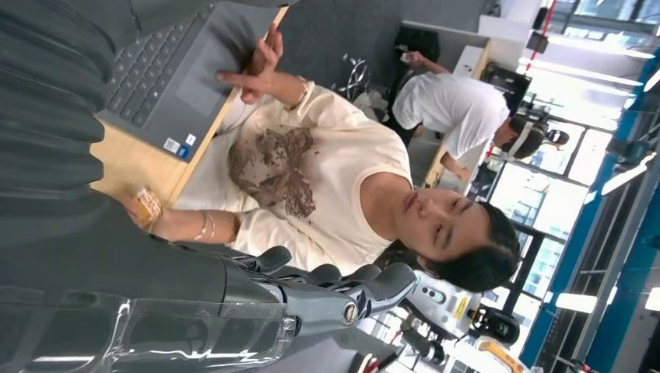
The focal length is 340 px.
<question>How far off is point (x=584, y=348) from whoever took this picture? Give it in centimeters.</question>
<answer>The depth is 368.1 centimeters.</answer>
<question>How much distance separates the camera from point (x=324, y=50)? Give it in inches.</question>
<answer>Depth: 83.9 inches.</answer>
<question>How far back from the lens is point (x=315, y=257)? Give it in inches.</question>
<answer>Point (x=315, y=257) sits about 29.8 inches away.</answer>
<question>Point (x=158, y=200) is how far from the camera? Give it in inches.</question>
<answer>Somewhere near 21.1 inches.</answer>
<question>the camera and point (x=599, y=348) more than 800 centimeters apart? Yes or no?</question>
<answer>no</answer>
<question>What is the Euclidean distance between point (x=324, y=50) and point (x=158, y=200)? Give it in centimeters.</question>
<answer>185.5 centimeters or so.</answer>
